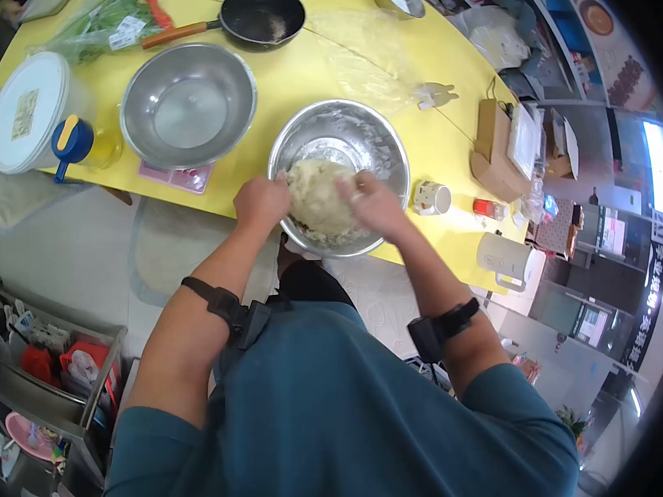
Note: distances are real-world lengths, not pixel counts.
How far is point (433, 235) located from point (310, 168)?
516 mm

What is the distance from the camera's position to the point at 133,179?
37.9 cm

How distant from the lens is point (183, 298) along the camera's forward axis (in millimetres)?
260

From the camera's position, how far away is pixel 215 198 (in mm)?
466

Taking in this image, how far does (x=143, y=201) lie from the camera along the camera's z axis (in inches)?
21.34

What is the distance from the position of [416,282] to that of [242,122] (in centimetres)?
38.0

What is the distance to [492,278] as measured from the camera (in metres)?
1.042

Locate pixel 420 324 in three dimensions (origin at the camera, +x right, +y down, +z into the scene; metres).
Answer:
(0.127, 0.105, 0.331)

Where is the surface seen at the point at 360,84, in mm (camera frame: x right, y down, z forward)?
(82, -408, 537)

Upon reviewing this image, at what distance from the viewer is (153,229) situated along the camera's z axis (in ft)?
1.647

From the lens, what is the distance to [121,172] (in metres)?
0.358

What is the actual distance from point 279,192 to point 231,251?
12.9 centimetres

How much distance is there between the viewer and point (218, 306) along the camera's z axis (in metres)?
0.275

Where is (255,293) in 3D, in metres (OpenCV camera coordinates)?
(-0.161, 0.097, 0.521)

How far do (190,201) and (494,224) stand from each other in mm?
1132

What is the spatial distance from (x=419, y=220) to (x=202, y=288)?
0.690 metres

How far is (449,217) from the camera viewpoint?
0.821 m
